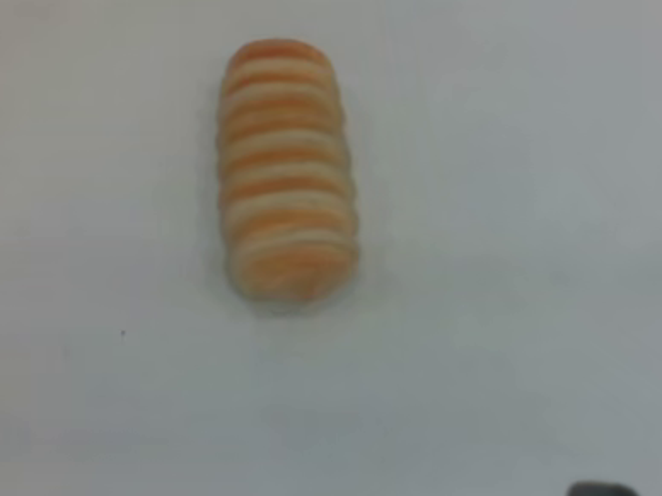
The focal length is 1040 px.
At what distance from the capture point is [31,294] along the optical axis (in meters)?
0.48

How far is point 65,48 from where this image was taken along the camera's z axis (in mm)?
569

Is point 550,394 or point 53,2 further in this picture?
point 53,2

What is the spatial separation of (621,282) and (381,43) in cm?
19.0

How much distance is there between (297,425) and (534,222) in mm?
163

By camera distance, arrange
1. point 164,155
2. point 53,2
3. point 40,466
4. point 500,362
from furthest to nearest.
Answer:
1. point 53,2
2. point 164,155
3. point 500,362
4. point 40,466

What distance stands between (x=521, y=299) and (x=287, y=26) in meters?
0.21

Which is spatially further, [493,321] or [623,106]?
[623,106]

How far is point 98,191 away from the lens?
1.699 feet

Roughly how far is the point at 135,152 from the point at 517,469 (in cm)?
24.7

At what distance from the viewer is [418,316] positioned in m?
0.49

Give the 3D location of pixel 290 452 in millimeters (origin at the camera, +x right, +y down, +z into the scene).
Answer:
(-17, 89, 446)

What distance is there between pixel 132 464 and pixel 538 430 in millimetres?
178

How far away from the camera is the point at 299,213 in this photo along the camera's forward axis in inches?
18.34

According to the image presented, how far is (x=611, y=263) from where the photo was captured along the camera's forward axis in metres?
0.51

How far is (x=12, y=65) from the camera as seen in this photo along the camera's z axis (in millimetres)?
560

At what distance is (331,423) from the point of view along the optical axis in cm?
45.4

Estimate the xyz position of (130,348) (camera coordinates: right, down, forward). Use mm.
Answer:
(-91, 46, 470)

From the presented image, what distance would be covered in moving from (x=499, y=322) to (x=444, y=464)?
7.8cm

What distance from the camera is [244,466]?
0.44 metres

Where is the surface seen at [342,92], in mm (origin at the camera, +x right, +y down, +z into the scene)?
(6, -83, 562)

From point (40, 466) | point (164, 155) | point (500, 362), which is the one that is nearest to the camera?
point (40, 466)
